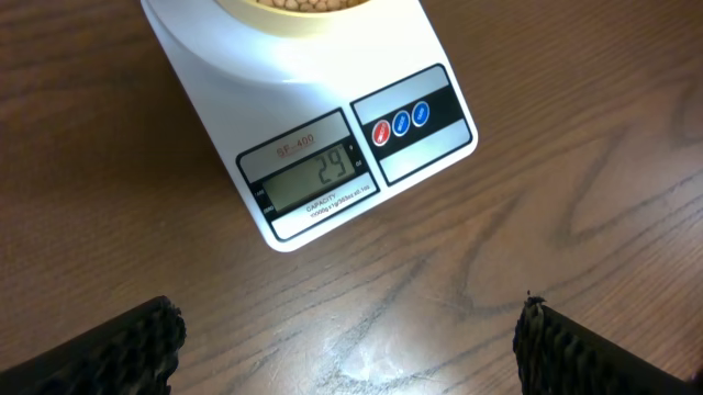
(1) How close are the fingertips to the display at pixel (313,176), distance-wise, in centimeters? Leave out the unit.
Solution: 12.2
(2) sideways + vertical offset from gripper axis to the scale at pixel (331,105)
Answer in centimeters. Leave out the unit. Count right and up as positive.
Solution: -1.3, 2.9
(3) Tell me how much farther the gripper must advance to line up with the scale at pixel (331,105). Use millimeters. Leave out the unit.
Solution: 139
